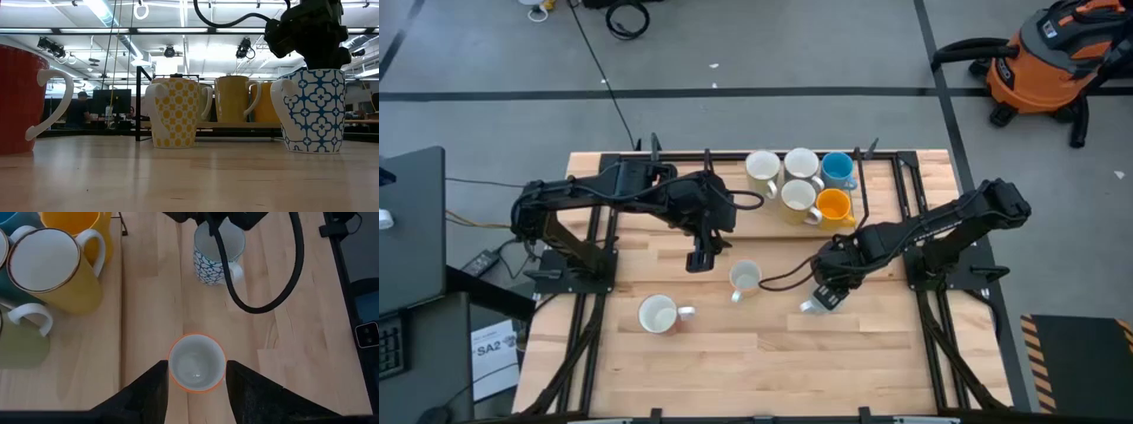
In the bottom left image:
Along the tool axis, the orange-rimmed mug seen at (196, 362) sits beyond the tool tip by 22.3 centimeters.
